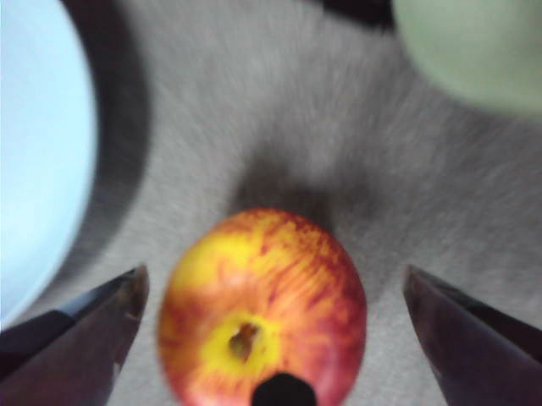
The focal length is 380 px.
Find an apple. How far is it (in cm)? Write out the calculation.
Pixel: (264, 300)
Edges: (162, 307), (366, 307)
Size in pixels = 366 - 162 = 204 px
Physical size ≈ 6.2 cm
Distance = focal length * physical size / size in pixels = 380 * 6.2 / 204 = 11.5 cm
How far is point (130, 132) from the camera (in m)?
0.174
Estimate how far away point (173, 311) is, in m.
0.114
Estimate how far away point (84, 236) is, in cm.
17.8
